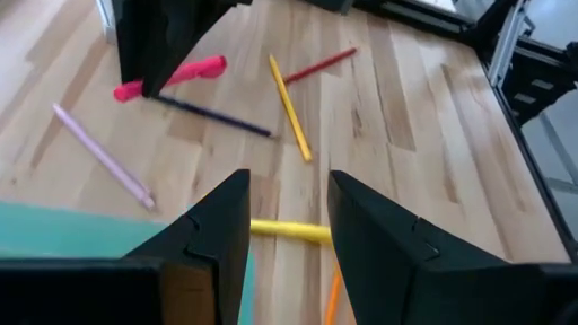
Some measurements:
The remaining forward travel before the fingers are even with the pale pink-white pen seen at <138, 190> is 19.2cm.
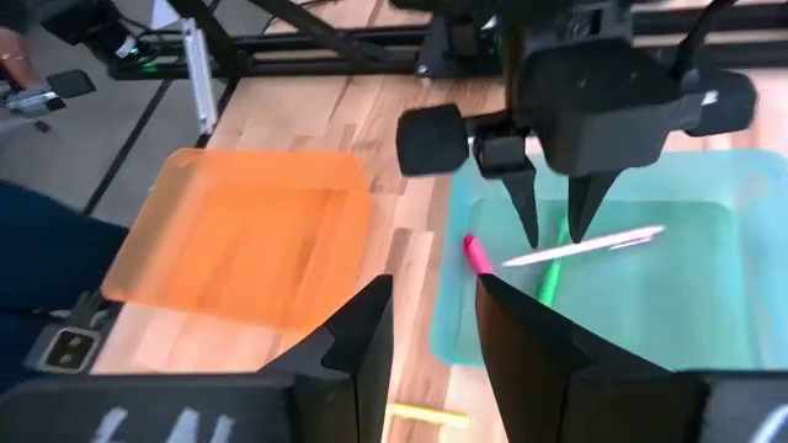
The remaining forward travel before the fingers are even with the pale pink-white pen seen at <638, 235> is 24.0cm.
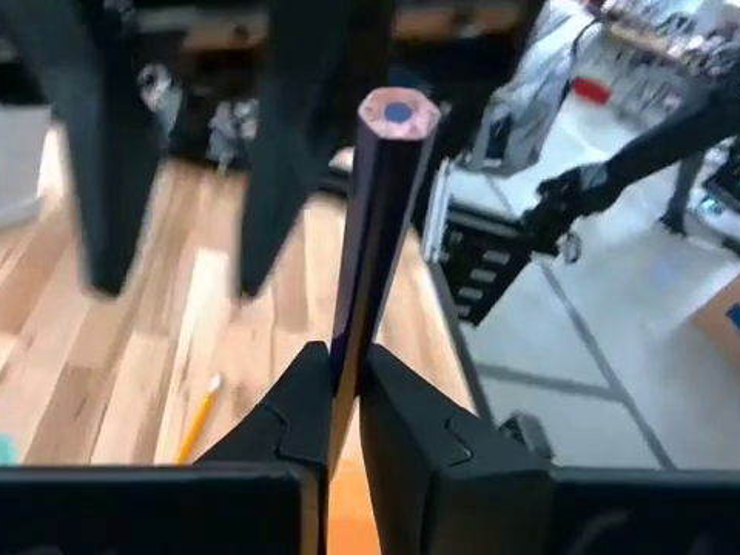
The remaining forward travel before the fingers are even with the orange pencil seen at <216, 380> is 29.7cm.
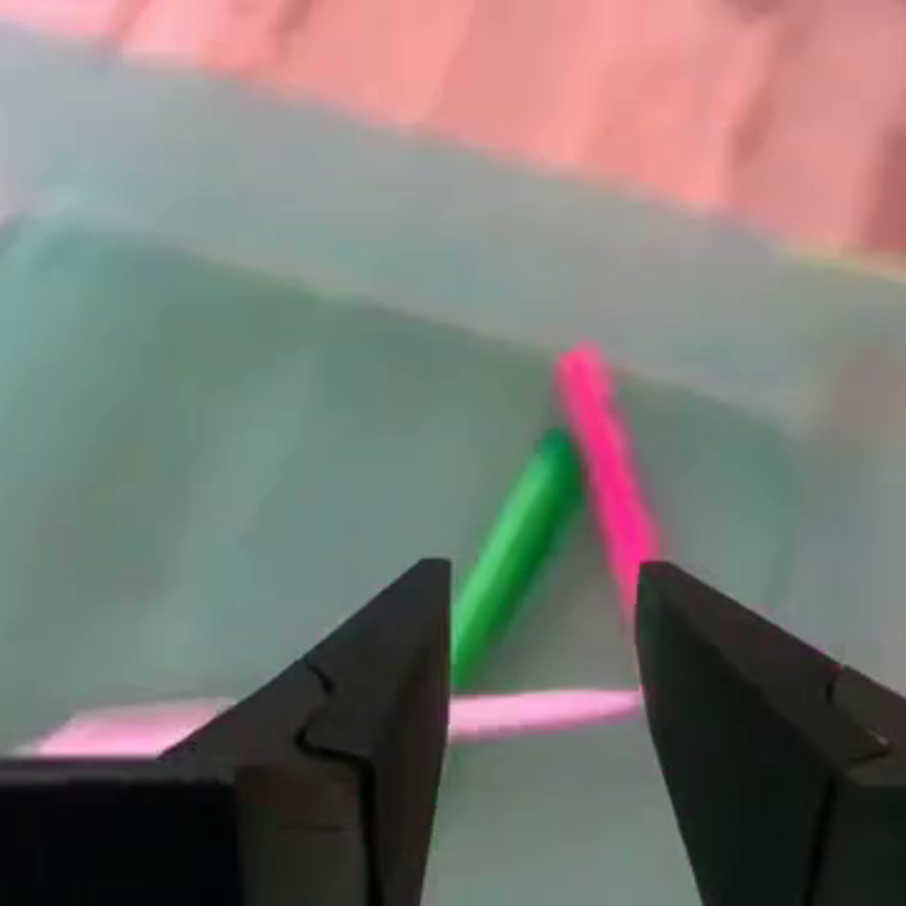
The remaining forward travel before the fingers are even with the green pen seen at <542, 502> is 9.5cm.
